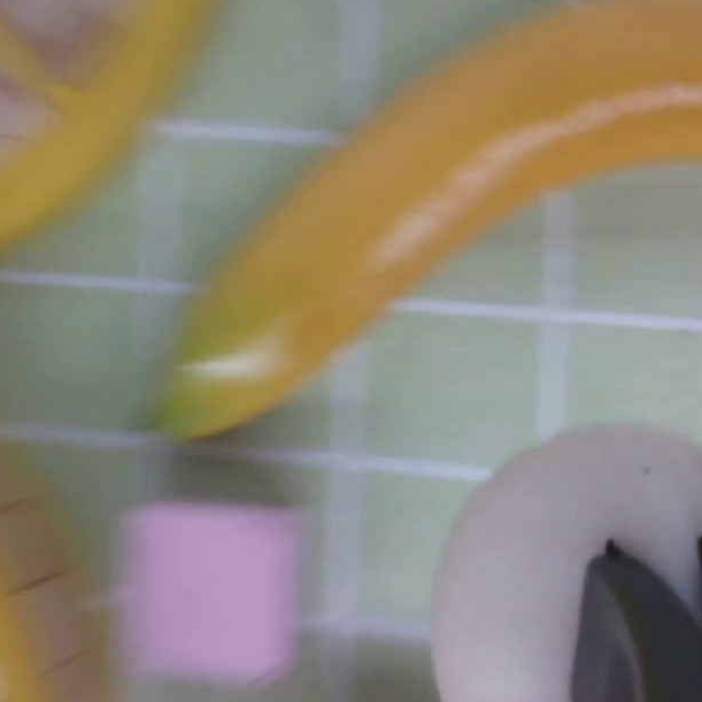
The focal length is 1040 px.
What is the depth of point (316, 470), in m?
0.260
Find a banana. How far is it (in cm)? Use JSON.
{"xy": [655, 77], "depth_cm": 21.7}
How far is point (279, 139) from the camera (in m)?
0.262
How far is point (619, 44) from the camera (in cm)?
22.0
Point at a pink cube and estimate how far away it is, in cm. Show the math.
Location: (210, 550)
Endpoints: (208, 680), (215, 505)
Apparent size = √((215 − 208)² + (680 − 505)²) = 175 px
Physical size ≈ 3.8 cm
Depth = focal length × physical size / apparent size = 1040 × 3.8 / 175 = 22.6 cm
